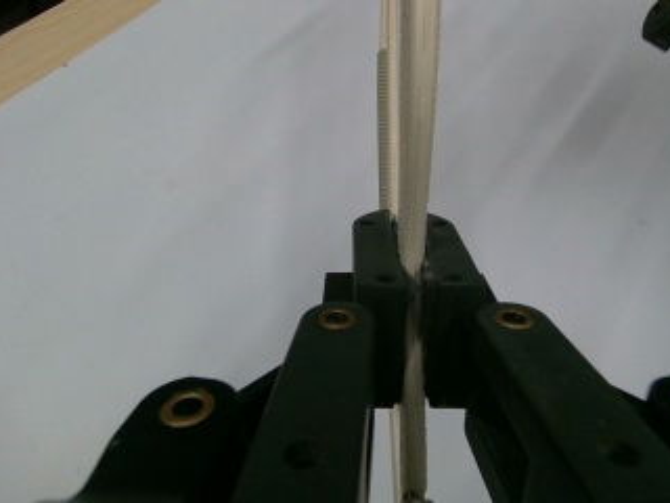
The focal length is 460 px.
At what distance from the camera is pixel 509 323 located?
74mm

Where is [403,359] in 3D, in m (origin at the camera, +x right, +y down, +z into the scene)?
(0.013, 0.021, 0.086)

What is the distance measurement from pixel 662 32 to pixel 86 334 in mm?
304

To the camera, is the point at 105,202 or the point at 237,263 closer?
the point at 237,263

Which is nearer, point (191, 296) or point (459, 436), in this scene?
point (459, 436)

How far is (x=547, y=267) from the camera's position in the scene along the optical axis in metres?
0.237

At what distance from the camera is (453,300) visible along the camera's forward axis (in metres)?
0.082

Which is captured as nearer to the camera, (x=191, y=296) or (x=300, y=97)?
(x=191, y=296)

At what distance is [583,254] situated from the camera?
239mm

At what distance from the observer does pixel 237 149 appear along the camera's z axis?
0.290 meters

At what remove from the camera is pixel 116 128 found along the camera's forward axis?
0.304 m

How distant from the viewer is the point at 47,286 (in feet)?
0.821

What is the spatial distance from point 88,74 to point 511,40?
0.306 metres

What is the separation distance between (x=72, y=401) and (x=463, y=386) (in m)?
0.203

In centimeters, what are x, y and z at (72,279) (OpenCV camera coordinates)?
(-13.8, 1.5, 25.1)

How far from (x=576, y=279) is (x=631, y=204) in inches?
2.59

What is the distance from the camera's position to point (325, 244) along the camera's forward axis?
0.252m

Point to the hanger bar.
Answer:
(409,158)
